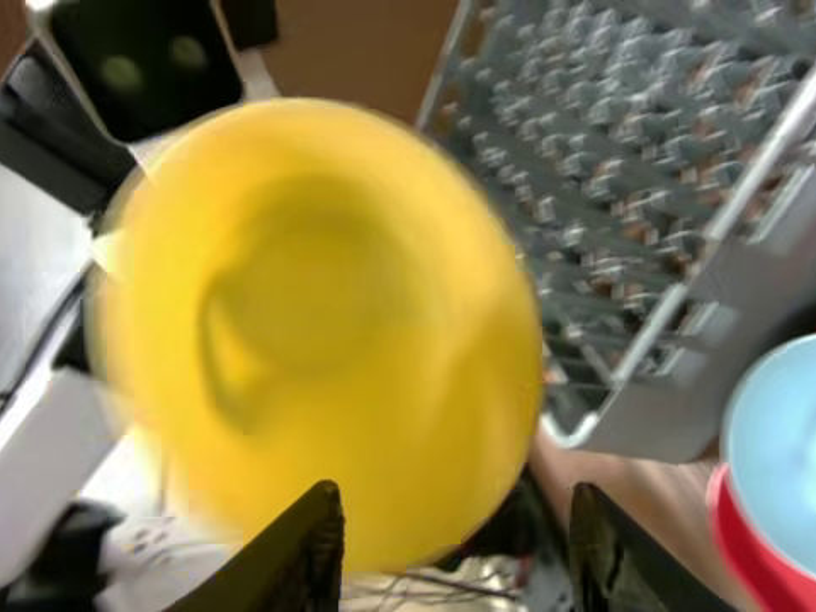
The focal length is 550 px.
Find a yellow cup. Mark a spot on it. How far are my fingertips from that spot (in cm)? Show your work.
Where the fingertips would meet: pixel (454, 507), depth ~ 9.5 cm
Yellow cup: pixel (318, 317), depth ~ 13.3 cm
Forward = object depth - fingertip depth = 13.3 - 9.5 = 3.8 cm
Right of the fingertips ~ -3.3 cm
Down from the fingertips ~ -3.2 cm
Distance = sqrt(forward**2 + right**2 + down**2) = sqrt(3.8**2 + (-3.3)**2 + (-3.2)**2) = 6.0 cm
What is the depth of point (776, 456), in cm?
31.2
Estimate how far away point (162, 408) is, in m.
0.11
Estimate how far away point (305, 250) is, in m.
0.13
